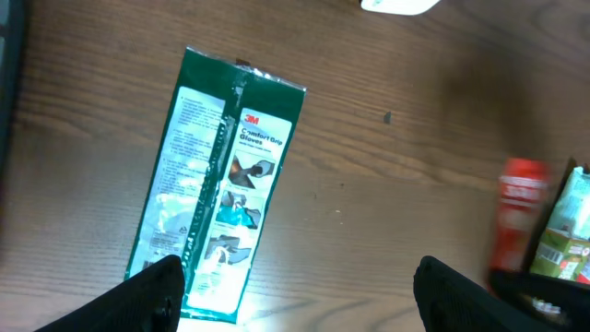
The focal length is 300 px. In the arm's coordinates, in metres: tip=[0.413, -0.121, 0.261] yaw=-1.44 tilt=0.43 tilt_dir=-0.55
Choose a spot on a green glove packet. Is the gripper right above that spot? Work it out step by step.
Green glove packet: pixel (221, 184)
Spot straight below the gripper: (234, 167)
Offset right in the image ~ -0.015 m
Offset up in the image ~ -0.019 m
Image right, in the arm's axes = (cos(yaw), sin(yaw)) = (cos(-1.44), sin(-1.44)) = (0.130, -0.991)
Image up, in the arm's axes = (-sin(yaw), cos(yaw)) = (0.991, 0.130)
Move = offset right * image right + offset up * image up = -0.015 * (0.130, -0.991) + (-0.019) * (0.991, 0.130) = (-0.021, 0.012) m
Target = tip + move = (0.413, -0.121) + (-0.021, 0.012) = (0.392, -0.109) m
Distance to move = sqrt((-0.021)**2 + 0.012**2) = 0.024 m
Lined up (within 0.02 m)? 0.024 >= 0.02, so no
